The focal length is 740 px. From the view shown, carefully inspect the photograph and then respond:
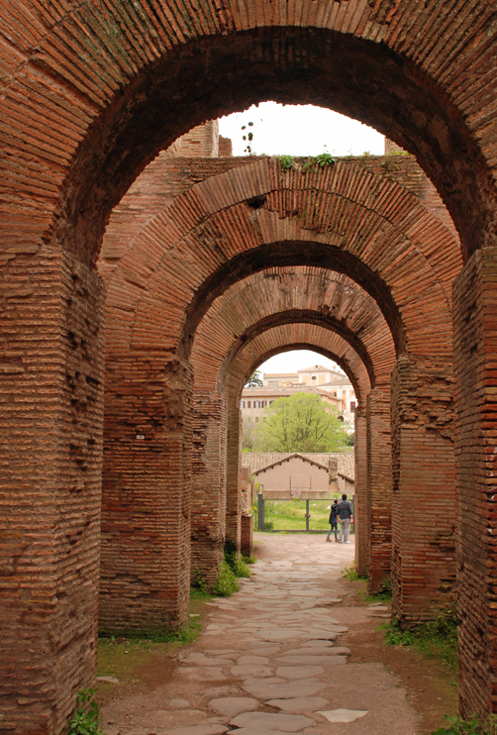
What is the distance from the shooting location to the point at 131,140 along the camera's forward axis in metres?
5.28

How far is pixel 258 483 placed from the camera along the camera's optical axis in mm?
31372

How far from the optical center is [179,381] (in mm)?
8728

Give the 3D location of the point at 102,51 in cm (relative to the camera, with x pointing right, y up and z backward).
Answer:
(-89, 193, -444)

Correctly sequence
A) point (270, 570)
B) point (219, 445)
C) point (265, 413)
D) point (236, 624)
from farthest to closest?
1. point (265, 413)
2. point (270, 570)
3. point (219, 445)
4. point (236, 624)

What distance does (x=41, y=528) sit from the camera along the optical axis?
4.13 metres

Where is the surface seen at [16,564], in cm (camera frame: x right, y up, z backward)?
(-129, -109, -411)

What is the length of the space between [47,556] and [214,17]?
3.38 metres

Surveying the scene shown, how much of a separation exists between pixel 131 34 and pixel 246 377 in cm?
1151

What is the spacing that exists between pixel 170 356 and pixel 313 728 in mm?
4382

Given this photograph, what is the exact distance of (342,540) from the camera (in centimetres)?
2321

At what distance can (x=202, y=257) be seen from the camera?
29.5ft

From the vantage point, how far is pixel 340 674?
23.4 feet

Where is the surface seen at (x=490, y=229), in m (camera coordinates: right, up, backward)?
(1.51, 0.86, -4.59)

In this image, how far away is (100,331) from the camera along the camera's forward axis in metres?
5.25

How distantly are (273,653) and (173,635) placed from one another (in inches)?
45.2

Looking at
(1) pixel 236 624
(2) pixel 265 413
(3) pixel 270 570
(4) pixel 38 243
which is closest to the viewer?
(4) pixel 38 243

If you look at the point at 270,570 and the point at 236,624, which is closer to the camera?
the point at 236,624

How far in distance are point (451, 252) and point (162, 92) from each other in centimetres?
495

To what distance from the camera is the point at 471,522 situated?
15.2 ft

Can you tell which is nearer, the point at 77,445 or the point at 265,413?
the point at 77,445

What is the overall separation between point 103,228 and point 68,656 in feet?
9.83

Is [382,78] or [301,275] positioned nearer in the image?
[382,78]
